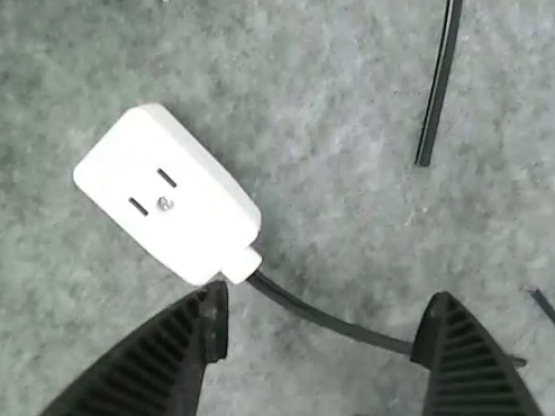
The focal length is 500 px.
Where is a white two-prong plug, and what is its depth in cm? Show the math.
Position in the image: (147, 173)
Edges: (106, 132), (249, 275)
Apparent size = √((249 - 106)² + (275 - 132)²) = 202 px
Physical size ≈ 5.8 cm
Depth = focal length · physical size / apparent size = 500 · 5.8 / 202 = 14.4 cm
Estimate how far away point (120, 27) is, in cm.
15.1
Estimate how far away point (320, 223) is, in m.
0.177
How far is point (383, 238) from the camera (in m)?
0.183
